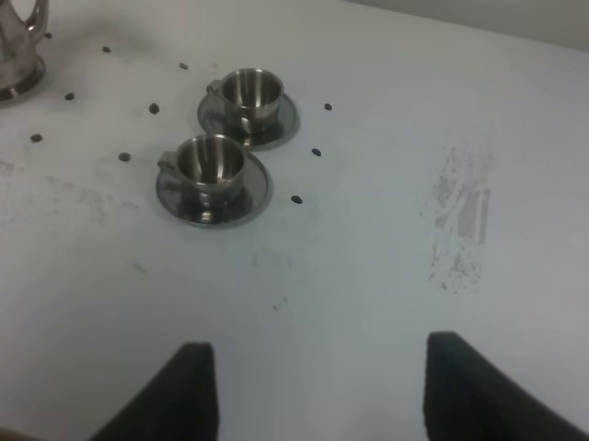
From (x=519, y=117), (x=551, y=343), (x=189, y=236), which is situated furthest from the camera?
(x=519, y=117)

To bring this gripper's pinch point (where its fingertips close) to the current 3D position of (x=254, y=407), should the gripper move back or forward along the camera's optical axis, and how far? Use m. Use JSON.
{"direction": "forward", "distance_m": 0.236}

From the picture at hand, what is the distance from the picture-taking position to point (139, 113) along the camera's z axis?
540mm

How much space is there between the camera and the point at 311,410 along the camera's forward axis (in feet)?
1.170

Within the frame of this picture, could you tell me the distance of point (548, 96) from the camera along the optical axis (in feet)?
1.965

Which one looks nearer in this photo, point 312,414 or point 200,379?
point 200,379

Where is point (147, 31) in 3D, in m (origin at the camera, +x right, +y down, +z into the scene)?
(-0.165, -0.219, 0.636)

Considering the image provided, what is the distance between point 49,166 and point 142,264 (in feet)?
0.456

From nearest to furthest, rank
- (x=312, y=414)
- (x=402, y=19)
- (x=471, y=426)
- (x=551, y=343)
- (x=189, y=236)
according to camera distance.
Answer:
(x=471, y=426) → (x=312, y=414) → (x=551, y=343) → (x=189, y=236) → (x=402, y=19)

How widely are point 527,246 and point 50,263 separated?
37.6cm

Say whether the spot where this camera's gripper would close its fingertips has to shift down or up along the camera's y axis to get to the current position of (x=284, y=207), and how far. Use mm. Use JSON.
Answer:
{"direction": "up", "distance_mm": 45}

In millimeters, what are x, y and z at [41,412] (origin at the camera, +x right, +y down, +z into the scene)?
(-154, 117, 345)

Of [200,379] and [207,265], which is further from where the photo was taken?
[207,265]

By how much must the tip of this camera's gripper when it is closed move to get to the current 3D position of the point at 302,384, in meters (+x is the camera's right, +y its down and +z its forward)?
(0.002, 0.076, 0.248)

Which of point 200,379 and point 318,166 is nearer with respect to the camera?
point 200,379

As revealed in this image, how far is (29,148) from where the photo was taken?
19.53 inches

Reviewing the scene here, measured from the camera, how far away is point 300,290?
41.5cm

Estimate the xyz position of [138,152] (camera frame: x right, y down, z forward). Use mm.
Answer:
(-139, -64, 503)

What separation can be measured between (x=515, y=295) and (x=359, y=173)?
0.552 ft

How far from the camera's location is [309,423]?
0.351 m

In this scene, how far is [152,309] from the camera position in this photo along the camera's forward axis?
397 mm

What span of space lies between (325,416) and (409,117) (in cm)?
32.6

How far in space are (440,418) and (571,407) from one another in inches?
12.43

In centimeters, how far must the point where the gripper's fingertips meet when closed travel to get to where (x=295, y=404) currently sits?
25.4

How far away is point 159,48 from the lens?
615mm

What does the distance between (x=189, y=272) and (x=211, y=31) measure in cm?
34.4

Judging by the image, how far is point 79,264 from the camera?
1.372 feet
